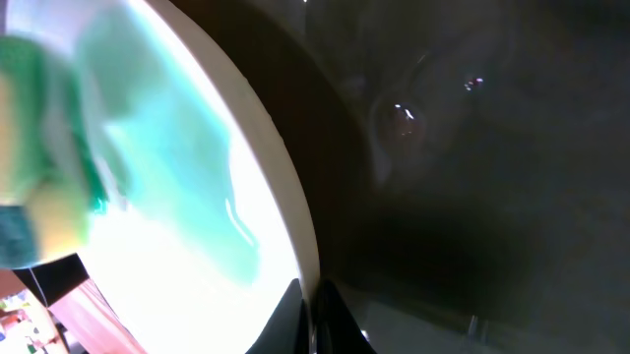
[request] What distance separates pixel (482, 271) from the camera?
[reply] 7.7 centimeters
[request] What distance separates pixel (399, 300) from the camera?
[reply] 9.5 centimeters
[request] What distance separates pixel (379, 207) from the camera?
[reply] 8.9 centimeters
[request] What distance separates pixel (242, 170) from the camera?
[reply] 11.2 centimeters
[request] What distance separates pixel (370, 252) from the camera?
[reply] 9.5 centimeters
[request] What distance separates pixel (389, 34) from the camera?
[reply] 7.2 centimeters
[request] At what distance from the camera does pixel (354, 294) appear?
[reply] 10.5 centimeters
